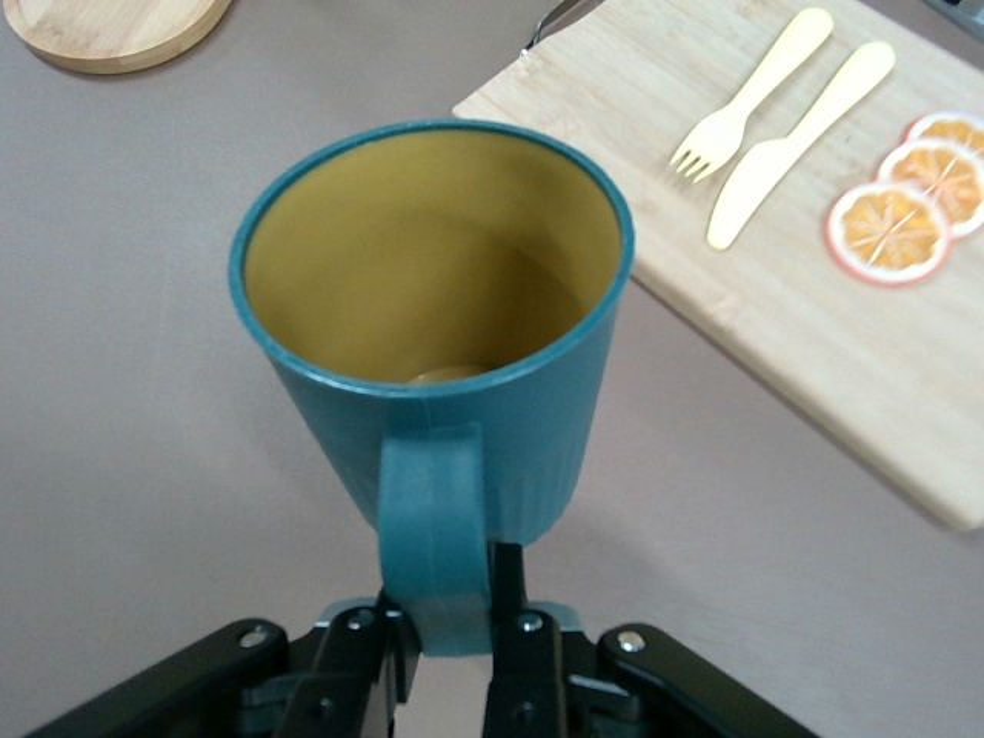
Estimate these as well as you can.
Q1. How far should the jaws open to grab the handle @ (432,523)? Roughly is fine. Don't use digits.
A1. two centimetres

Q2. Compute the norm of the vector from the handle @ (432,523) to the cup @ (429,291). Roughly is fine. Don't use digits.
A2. nine centimetres

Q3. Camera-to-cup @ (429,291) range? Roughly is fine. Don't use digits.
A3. seventeen centimetres

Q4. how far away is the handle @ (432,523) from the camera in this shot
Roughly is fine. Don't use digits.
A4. ten centimetres

